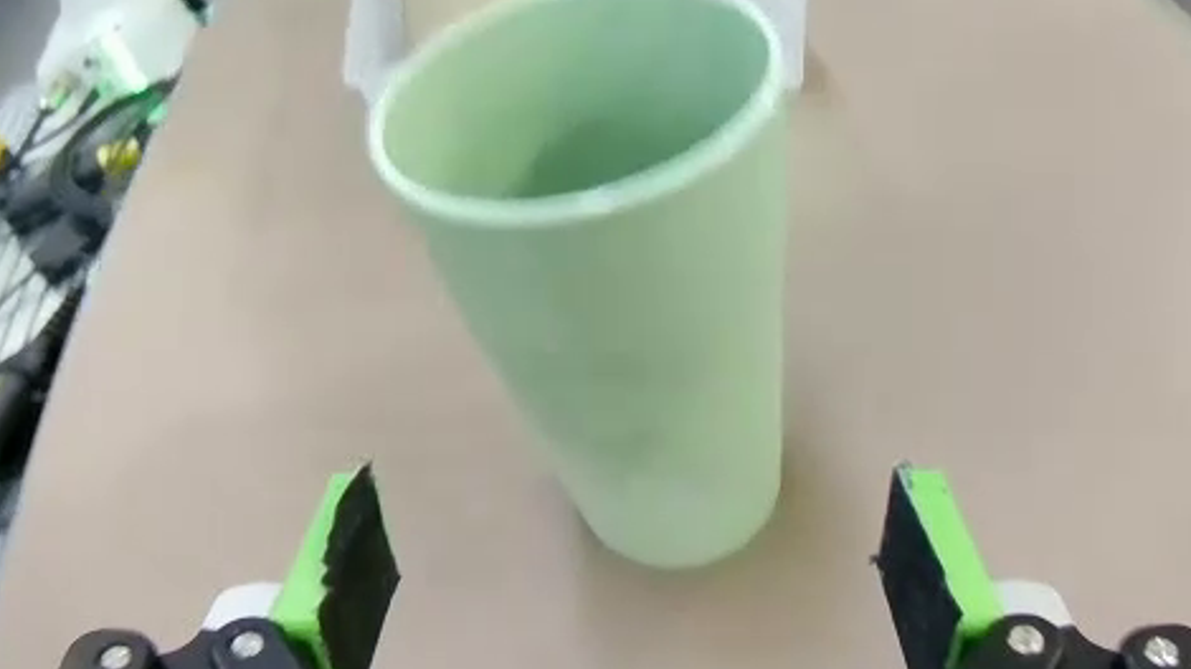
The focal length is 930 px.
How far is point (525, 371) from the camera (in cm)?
19.3
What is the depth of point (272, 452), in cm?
32.6
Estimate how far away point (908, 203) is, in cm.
36.2
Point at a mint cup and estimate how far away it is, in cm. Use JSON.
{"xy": [581, 145], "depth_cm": 23.2}
